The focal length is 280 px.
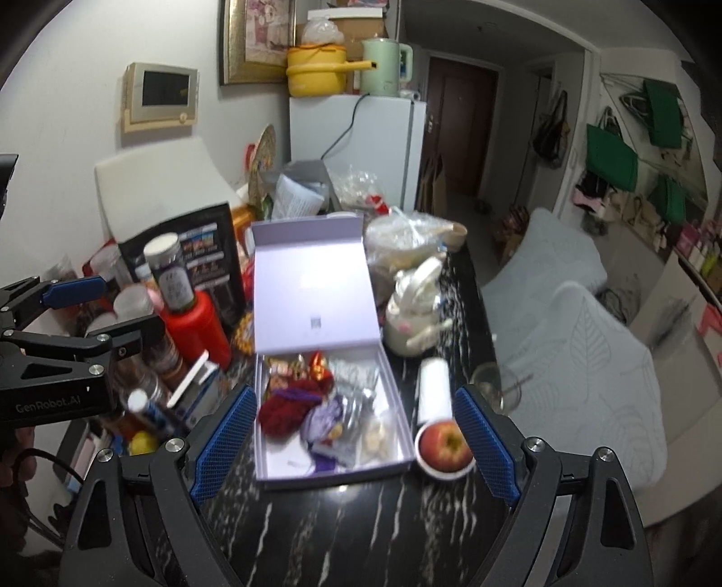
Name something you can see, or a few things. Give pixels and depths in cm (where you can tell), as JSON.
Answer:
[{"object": "red container", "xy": [199, 325], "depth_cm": 40.2}, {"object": "glass", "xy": [497, 389]}, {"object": "cream kettle", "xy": [413, 316], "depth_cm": 46.7}, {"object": "purple pouch", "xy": [323, 418], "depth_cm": 39.1}, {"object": "open lavender box", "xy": [280, 470], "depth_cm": 36.4}, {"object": "red knitted pouch", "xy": [287, 409], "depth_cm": 38.7}]

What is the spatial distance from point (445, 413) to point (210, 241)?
50.4 centimetres

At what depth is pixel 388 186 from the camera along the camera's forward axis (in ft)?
3.34

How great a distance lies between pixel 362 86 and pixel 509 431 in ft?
3.73

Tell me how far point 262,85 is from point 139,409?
105.0 centimetres

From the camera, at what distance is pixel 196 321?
1.300 ft

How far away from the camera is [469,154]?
10.496 feet

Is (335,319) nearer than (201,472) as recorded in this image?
No

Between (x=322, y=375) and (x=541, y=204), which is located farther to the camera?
(x=541, y=204)

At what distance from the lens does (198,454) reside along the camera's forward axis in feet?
0.23

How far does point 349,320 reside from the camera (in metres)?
0.50

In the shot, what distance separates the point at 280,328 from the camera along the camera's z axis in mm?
483

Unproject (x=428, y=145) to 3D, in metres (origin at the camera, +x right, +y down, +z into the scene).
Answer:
(1.016, -2.250, 3.277)

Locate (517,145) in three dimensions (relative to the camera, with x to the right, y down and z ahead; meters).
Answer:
(1.836, -1.846, 2.360)

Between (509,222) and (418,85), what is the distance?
84.85 inches

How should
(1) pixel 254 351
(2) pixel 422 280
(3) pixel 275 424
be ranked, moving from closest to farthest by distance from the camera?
1. (3) pixel 275 424
2. (2) pixel 422 280
3. (1) pixel 254 351

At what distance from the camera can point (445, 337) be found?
0.59 metres

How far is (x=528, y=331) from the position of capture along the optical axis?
28.18 inches
